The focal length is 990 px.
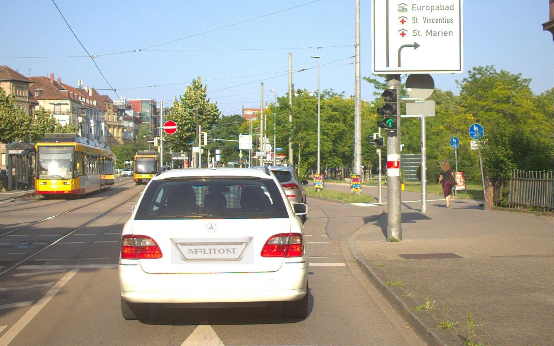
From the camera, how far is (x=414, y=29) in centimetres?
1968

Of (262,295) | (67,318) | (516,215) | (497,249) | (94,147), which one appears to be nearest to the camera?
(262,295)

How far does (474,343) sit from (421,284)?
3743 millimetres

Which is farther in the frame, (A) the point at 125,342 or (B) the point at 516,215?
(B) the point at 516,215

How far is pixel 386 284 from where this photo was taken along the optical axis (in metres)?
12.0

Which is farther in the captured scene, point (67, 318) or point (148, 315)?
point (67, 318)

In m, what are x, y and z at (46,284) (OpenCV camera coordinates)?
(-2.95, 1.47, 12.73)

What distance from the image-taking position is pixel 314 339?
342 inches

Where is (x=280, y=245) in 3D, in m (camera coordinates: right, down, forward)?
(0.05, 0.64, 8.35)

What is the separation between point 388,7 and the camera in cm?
1970

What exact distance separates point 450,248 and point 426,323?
29.7ft

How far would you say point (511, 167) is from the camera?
30.2 meters

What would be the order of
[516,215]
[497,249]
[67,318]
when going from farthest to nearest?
1. [516,215]
2. [497,249]
3. [67,318]

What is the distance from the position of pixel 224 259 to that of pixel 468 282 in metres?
4.38

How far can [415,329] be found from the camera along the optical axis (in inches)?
362

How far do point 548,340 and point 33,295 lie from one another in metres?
6.31

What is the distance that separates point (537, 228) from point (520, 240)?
320 centimetres

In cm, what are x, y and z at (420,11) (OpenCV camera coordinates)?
(288, -313, 1965)

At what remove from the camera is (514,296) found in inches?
411

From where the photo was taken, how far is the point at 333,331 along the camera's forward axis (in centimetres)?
869

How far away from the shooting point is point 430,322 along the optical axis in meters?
8.95

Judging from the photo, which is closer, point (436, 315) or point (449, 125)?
point (436, 315)

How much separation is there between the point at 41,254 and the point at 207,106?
39.7 m
